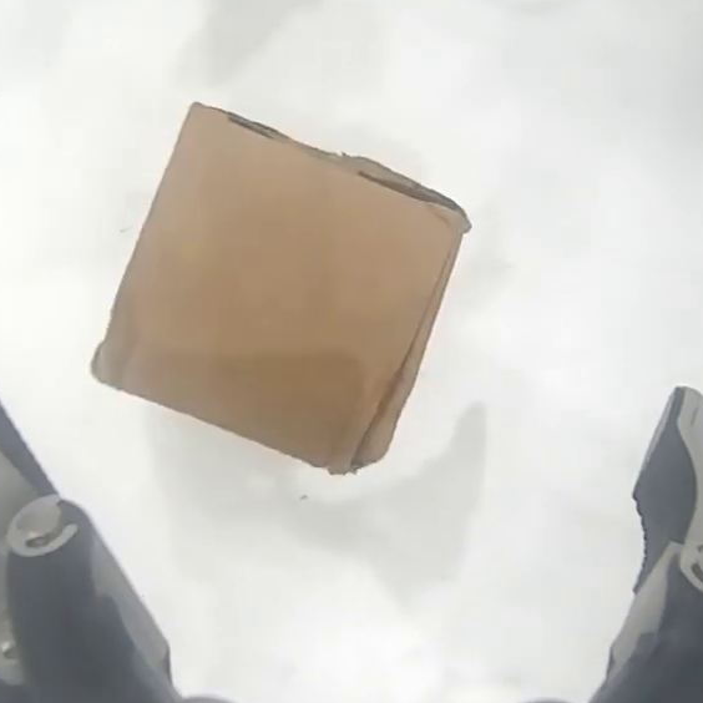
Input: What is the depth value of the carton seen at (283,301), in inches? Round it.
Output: 6
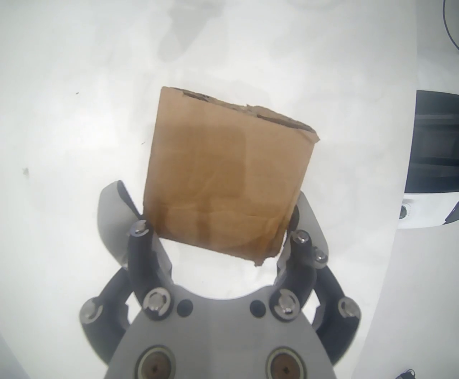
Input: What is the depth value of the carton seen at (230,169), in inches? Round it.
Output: 3
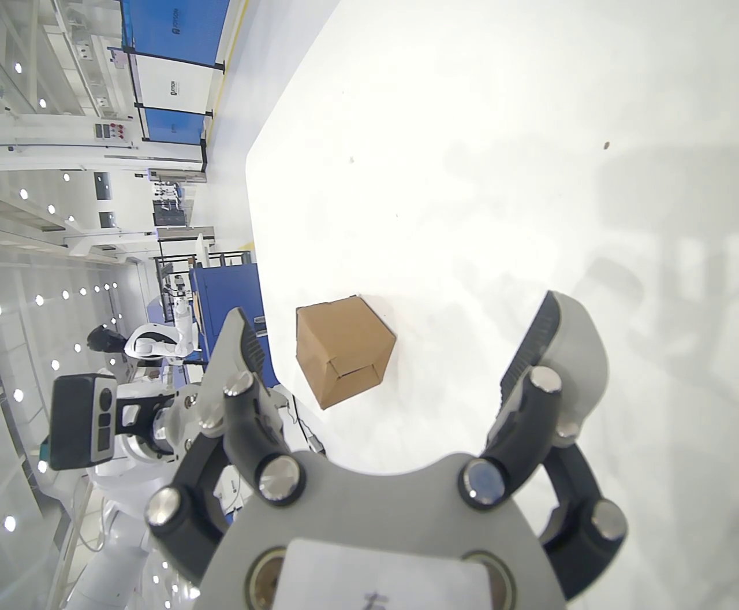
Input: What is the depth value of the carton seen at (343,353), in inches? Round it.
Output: 11
